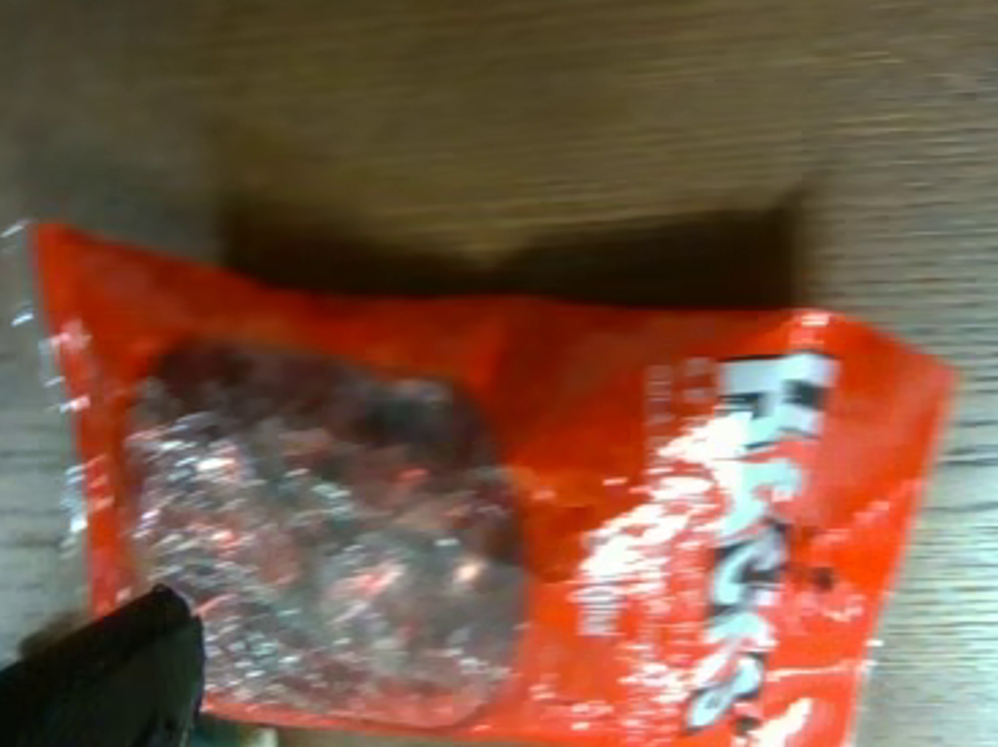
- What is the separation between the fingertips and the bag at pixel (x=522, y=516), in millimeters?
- 62 millimeters
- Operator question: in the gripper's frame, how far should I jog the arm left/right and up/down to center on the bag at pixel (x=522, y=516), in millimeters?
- 17 millimeters left, 25 millimeters down
